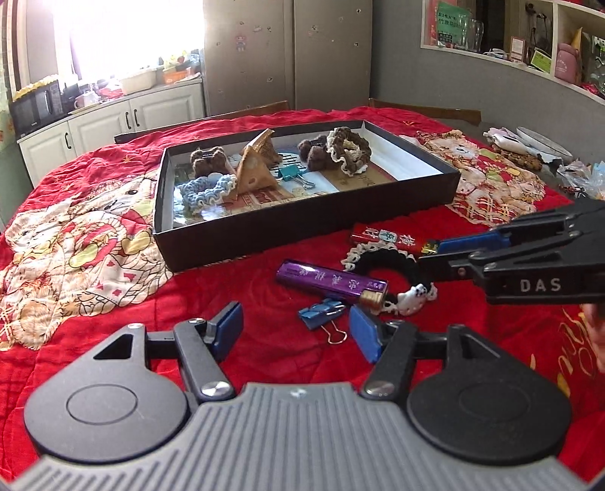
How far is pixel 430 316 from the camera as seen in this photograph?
0.590 ft

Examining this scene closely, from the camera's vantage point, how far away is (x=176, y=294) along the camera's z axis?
0.651 ft

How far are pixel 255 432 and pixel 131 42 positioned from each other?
7.595 feet

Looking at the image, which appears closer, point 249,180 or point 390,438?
point 390,438

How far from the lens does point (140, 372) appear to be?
61 millimetres

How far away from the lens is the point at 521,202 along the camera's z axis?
1.025 feet

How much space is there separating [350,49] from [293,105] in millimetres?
467

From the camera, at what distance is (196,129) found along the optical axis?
1.672 feet

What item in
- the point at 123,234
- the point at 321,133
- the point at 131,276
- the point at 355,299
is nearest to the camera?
the point at 355,299

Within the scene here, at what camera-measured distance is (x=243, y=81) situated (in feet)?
3.940

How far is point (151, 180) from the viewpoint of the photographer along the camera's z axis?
14.23 inches

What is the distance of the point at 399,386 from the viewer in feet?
0.198

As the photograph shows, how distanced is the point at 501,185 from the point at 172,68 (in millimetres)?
1867

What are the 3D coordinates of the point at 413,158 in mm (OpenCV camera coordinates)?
(155, -112, 351)

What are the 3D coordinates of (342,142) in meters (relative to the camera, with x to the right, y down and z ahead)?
(0.052, -0.120, 0.328)

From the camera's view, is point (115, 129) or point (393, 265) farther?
point (115, 129)

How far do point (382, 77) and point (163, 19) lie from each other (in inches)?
62.33
